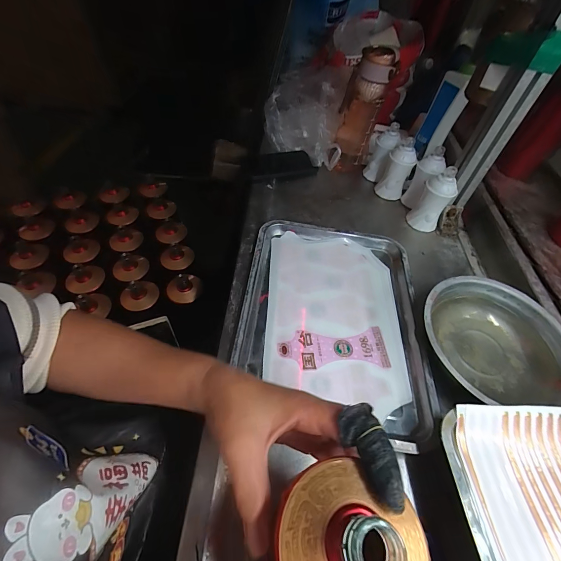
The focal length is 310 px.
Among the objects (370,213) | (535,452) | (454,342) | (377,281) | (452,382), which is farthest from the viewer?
(370,213)

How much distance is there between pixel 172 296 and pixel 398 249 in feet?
1.559

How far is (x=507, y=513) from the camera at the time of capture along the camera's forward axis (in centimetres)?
28.4

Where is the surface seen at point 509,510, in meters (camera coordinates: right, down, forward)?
(0.214, 0.215, 0.286)

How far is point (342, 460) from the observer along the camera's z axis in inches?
7.24

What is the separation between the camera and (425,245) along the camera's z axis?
58.5 cm

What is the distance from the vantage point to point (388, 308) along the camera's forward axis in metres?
0.471

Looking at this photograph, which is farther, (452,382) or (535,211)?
(535,211)

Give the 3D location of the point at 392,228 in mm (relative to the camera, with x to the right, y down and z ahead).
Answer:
(221, -103, 604)

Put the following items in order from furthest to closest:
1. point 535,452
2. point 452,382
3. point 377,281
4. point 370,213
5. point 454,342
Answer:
point 370,213
point 377,281
point 454,342
point 452,382
point 535,452

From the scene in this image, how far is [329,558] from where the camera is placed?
151mm

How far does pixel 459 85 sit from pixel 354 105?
242 mm

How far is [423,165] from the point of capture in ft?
1.954

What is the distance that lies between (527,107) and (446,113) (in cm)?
26.3

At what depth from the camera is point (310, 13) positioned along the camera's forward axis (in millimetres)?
837

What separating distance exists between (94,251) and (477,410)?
814 millimetres

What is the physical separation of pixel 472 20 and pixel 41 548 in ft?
6.325

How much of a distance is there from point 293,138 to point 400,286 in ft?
1.371

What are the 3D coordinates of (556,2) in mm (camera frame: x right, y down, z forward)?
(350, -352, 387)

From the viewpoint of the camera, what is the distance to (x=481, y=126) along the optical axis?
0.508m

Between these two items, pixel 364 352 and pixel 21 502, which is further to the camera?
pixel 364 352

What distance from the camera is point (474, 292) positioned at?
0.471 m

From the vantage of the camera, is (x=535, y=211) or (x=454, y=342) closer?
(x=454, y=342)
